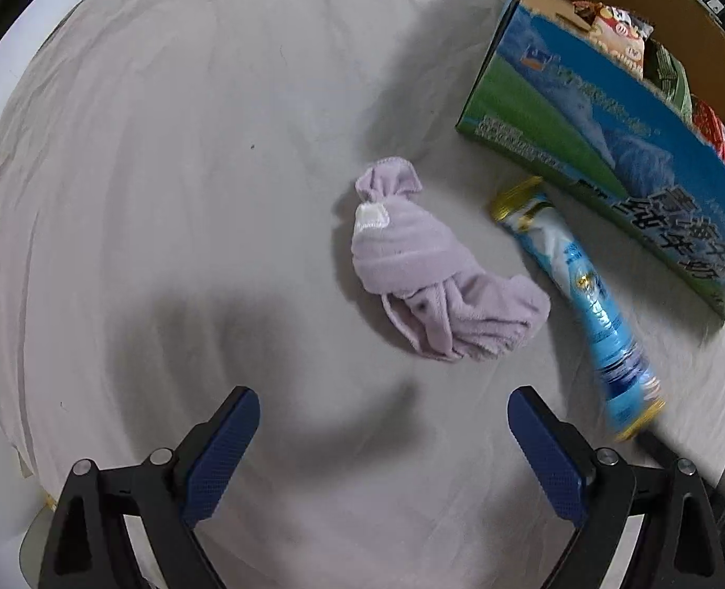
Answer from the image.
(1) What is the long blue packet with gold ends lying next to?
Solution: It is lying between the purple cloth and the printed cardboard box.
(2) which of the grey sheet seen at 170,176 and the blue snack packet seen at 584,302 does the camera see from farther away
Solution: The grey sheet.
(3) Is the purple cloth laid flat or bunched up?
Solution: The purple cloth is bunched up and twisted.
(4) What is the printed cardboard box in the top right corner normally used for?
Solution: Holding or packaging goods
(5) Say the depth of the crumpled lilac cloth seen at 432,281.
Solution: 15.5 cm.
